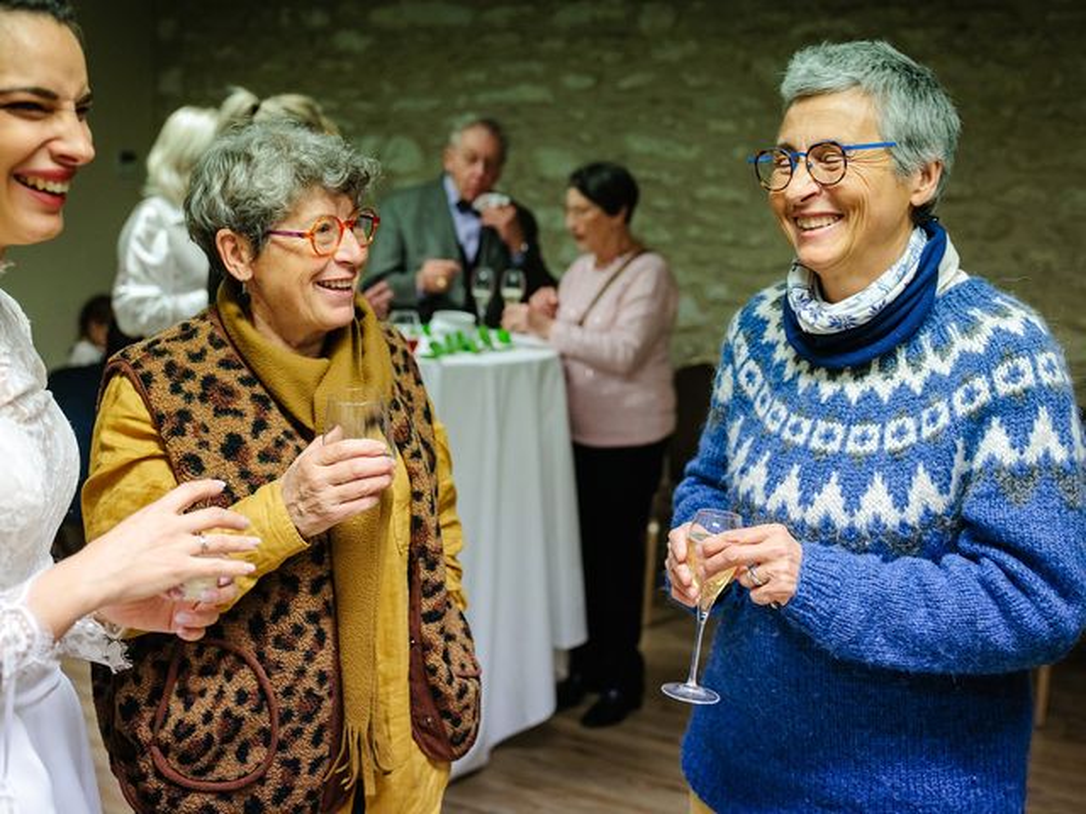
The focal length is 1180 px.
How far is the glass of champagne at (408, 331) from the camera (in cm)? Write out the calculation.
Edge pixels: (391, 311), (418, 347)
Real size ≈ 15.3 cm
Size in pixels = √((418 − 391)² + (347 − 311)²) = 45 px
Distance = focal length × real size / size in pixels = 1180 × 15.3 / 45 = 401.2 cm
